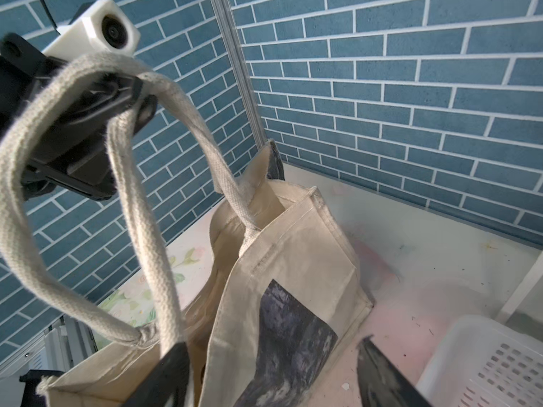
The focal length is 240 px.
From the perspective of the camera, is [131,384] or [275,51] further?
[275,51]

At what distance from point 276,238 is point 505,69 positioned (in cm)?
42.3

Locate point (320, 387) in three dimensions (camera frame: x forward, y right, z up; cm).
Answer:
(38.3, 8.0, -28.2)

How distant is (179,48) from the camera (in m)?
0.641

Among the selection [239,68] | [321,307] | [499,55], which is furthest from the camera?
[239,68]

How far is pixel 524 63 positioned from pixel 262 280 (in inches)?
18.25

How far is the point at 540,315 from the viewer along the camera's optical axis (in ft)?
1.254

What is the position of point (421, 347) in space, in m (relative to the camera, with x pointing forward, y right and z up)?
(0.391, 0.246, -0.221)

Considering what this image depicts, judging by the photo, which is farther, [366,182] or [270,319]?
[366,182]

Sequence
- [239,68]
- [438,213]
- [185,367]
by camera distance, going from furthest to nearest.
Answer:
[239,68] > [438,213] > [185,367]

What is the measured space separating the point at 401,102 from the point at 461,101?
0.328 feet

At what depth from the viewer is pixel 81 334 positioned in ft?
1.874

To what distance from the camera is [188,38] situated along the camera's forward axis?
65.0 centimetres

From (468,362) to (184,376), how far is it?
0.423 m

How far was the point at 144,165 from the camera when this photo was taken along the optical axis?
2.190ft

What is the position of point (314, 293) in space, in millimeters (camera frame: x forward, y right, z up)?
(307, 56, -108)

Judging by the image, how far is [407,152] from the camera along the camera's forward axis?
0.559 metres

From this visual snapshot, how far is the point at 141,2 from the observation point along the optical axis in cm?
55.7

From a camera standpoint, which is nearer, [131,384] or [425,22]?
[131,384]

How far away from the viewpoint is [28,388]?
332 millimetres

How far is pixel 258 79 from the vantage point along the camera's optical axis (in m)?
0.762

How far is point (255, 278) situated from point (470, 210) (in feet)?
1.739

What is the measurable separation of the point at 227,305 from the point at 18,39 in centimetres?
21.5
